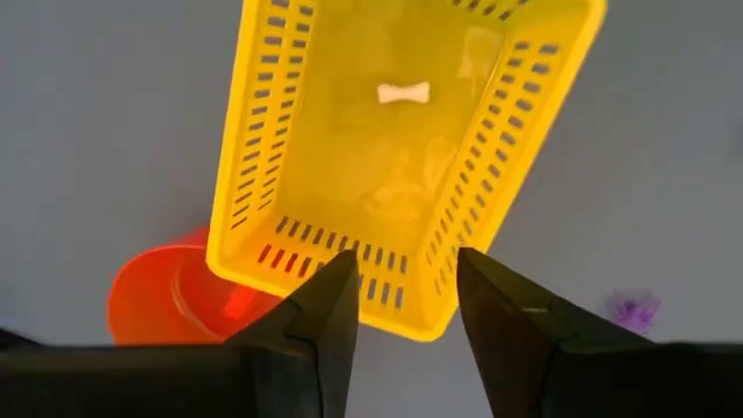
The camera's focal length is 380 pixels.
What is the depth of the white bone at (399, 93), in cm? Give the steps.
Physical span ≈ 2.5 cm
Endpoints: (377, 93), (430, 93)
Apparent span = 430 - 377 = 53 px
Distance from the camera = focal length * physical span / apparent span = 380 * 2.5 / 53 = 17.9 cm
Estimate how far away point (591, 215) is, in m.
0.20
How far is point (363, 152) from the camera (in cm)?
20.1
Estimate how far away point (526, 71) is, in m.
0.15
